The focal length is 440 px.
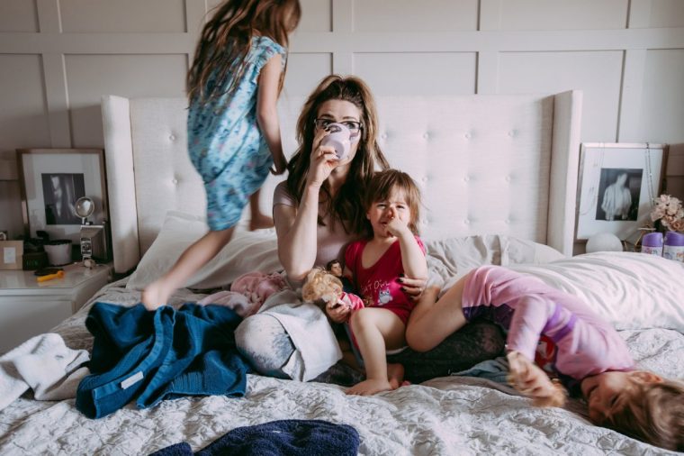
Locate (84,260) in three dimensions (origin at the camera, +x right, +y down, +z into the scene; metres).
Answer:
(-1.15, 0.15, 1.94)

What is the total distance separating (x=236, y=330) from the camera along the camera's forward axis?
1.10m

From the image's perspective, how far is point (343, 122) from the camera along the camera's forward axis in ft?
3.77

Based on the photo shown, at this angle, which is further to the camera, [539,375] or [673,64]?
[673,64]

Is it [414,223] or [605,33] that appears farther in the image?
[605,33]

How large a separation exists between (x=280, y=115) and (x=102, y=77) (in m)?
0.92

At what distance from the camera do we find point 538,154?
198cm

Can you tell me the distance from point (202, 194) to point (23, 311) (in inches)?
32.4

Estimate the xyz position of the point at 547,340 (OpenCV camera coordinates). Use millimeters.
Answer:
(459, 250, 973)

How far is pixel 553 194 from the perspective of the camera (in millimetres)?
1991

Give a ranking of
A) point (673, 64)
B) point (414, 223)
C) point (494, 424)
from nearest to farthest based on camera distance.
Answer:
point (494, 424) → point (414, 223) → point (673, 64)

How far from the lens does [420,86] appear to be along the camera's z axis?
6.75ft

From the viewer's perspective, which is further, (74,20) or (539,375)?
(74,20)

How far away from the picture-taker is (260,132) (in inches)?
42.1

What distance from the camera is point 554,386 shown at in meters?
0.86

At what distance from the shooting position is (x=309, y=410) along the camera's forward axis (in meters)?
0.89

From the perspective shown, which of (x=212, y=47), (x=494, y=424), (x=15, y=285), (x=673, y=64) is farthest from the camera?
(x=673, y=64)

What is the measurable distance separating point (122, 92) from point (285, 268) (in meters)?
1.43

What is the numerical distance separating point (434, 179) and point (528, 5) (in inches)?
36.5

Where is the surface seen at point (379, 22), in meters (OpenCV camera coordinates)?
(0.17, -0.95, 2.02)

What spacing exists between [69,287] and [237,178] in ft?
3.60

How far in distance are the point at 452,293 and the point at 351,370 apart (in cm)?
33

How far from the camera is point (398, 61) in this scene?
80.2 inches
